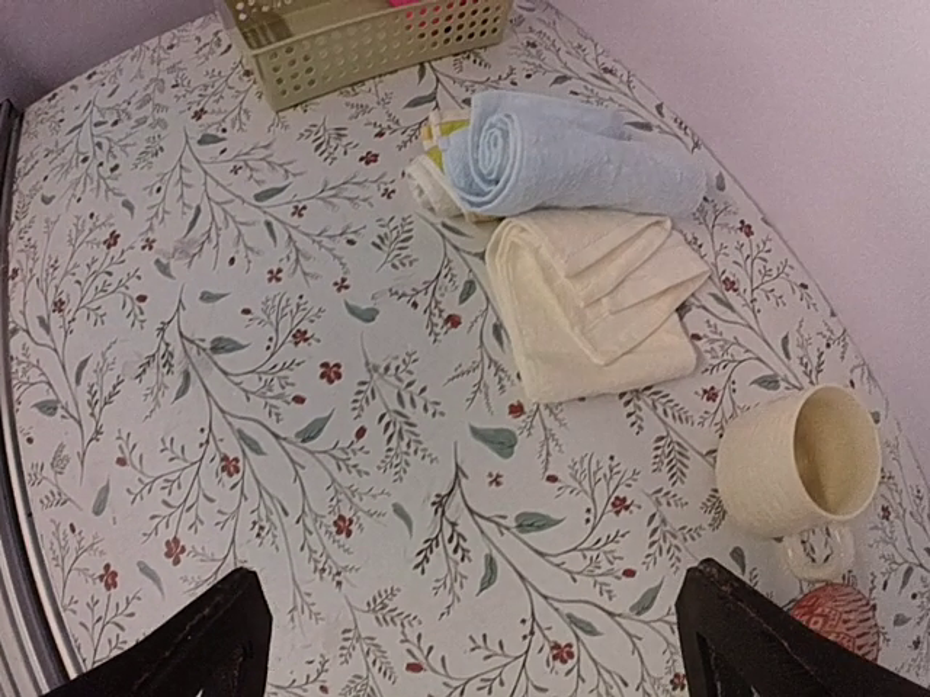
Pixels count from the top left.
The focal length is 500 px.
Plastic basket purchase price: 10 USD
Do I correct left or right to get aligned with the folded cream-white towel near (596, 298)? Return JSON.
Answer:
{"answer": "right"}
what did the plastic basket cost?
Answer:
10 USD
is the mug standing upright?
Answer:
No, it's lying on its side.
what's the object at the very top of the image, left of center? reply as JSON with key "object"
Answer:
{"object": "beige plastic basket with round holes"}
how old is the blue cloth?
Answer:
Can't tell from the photo.
